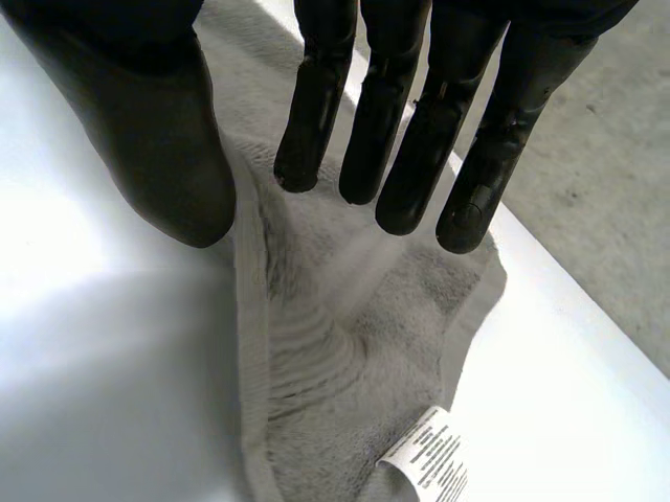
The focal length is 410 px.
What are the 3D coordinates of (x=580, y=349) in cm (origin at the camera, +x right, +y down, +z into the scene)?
(27.5, 11.3, 45.2)

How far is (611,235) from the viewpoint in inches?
21.74

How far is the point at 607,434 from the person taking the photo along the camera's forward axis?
0.38m

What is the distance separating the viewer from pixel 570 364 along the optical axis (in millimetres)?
421

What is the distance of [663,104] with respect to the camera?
50.3 centimetres

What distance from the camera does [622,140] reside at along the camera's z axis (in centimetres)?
53.1

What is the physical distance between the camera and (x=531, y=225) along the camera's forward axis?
0.61 metres

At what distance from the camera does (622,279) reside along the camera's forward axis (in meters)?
0.55

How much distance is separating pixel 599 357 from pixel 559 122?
318 millimetres

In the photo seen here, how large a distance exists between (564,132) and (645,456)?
1.324 ft

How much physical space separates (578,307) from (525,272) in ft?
0.30

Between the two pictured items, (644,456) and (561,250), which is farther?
(561,250)

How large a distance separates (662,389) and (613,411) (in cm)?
15.1

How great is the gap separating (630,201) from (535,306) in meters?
0.22

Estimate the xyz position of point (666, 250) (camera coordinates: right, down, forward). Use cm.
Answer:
(42.7, 0.4, 52.0)

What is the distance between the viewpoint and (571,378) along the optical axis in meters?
0.41

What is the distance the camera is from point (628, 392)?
44.9 cm

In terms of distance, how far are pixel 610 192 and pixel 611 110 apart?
108 millimetres

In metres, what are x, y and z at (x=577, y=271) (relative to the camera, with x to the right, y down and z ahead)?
(0.350, 0.034, 0.582)
